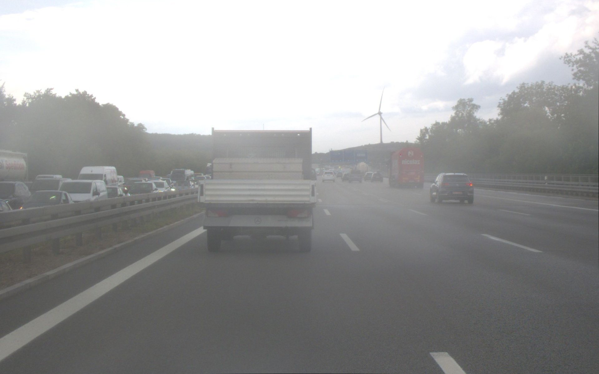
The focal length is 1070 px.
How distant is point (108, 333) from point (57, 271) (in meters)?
5.46

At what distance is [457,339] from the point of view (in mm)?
9679

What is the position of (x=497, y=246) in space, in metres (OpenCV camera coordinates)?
(4.04, 1.28, 21.64)

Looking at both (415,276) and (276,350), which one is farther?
(415,276)

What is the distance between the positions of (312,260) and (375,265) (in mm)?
1275

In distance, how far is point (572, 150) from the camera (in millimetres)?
79880

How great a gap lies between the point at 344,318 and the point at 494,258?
8188 millimetres

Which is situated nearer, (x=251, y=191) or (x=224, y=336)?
(x=224, y=336)

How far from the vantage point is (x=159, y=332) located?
32.8 ft

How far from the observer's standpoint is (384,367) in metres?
8.27

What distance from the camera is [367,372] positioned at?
26.2 feet

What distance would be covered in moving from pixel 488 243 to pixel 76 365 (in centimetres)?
1554

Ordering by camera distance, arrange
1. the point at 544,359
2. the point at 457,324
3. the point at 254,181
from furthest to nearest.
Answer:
the point at 254,181, the point at 457,324, the point at 544,359

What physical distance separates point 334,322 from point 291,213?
273 inches

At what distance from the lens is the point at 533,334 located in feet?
32.8

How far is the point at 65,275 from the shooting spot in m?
15.2

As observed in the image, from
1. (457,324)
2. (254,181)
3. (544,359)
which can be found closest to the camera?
(544,359)

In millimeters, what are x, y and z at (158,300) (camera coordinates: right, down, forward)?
(-1641, 1368, 12562)

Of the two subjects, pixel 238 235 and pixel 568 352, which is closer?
pixel 568 352

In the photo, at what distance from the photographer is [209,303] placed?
40.0ft

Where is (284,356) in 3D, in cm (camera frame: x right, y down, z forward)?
(-11, 140, 871)

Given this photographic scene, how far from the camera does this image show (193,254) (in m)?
19.3

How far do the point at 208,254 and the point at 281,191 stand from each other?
1781 millimetres
